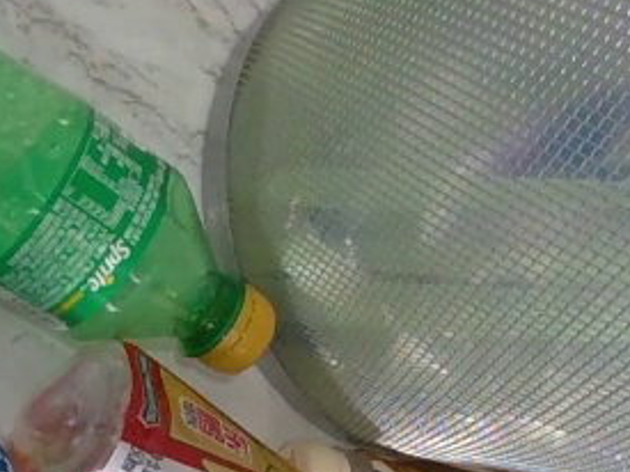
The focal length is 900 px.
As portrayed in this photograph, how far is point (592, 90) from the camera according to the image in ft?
0.69

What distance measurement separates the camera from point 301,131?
29.7 cm

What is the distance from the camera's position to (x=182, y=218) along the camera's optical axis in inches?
10.34

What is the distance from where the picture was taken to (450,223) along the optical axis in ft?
0.81

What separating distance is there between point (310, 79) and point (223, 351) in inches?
3.67

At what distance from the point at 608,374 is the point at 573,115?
0.07m

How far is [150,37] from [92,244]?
4.68 inches

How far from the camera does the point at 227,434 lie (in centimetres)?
26.9

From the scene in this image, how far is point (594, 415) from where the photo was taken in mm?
243

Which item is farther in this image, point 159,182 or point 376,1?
point 376,1

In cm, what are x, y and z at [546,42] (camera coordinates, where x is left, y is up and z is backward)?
(-5.5, 4.6, -22.3)

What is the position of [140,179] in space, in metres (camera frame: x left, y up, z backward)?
(0.049, 0.016, -0.253)

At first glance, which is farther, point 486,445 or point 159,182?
point 486,445

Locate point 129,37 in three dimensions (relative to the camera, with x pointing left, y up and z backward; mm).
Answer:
(67, 71, -327)

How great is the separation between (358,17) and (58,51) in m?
0.10

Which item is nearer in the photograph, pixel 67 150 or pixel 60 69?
pixel 67 150

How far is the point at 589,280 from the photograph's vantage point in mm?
219

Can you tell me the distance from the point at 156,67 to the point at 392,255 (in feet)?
0.41

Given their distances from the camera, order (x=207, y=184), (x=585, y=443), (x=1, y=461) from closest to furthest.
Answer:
1. (x=1, y=461)
2. (x=585, y=443)
3. (x=207, y=184)

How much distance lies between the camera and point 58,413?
0.26 m

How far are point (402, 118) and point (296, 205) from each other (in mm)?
53

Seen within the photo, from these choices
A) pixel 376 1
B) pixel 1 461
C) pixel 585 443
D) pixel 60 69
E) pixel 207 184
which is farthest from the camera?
pixel 207 184

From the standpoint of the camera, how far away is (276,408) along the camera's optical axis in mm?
343
